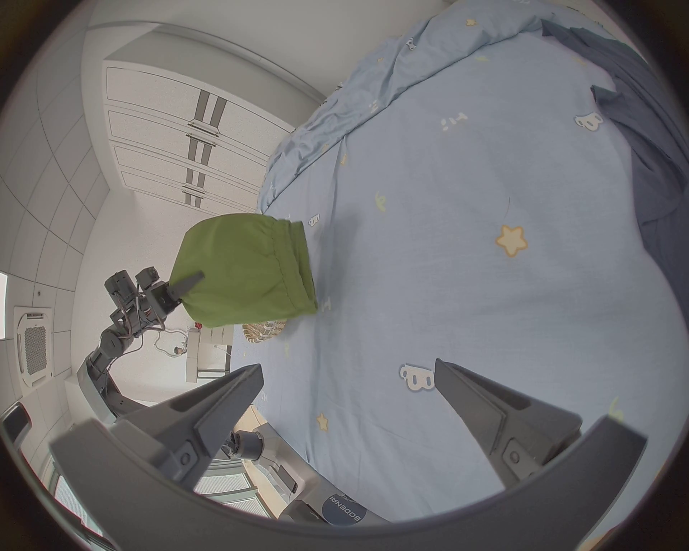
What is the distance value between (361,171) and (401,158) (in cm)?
11.0

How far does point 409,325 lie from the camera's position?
0.238 meters

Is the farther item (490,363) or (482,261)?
(482,261)

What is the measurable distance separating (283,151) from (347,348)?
837mm

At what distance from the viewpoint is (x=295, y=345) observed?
1.418 ft

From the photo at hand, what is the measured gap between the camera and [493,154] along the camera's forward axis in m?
0.183

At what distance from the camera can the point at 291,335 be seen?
1.500 feet

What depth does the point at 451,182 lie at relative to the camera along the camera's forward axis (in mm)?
230

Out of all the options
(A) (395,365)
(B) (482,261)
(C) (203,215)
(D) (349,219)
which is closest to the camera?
(B) (482,261)

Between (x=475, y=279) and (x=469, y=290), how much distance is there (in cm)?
1.4

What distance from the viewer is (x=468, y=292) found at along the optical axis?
0.191m

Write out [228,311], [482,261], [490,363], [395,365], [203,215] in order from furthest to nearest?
[203,215] > [228,311] > [395,365] > [482,261] > [490,363]

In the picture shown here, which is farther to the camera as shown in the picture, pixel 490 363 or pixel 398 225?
pixel 398 225

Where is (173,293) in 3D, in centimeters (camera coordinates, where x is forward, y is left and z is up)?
(25.1, 29.4, -3.0)

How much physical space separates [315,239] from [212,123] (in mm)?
1257

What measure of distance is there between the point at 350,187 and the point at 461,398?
438 mm

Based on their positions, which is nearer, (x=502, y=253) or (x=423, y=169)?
(x=502, y=253)

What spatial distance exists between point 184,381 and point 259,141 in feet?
11.266

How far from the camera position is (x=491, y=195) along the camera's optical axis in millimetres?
185

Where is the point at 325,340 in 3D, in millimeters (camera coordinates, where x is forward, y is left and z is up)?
(355, 36, -127)

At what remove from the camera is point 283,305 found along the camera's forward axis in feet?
1.062

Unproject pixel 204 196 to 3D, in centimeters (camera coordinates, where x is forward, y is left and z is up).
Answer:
(158.6, 146.5, 83.6)

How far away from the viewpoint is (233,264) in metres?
0.290
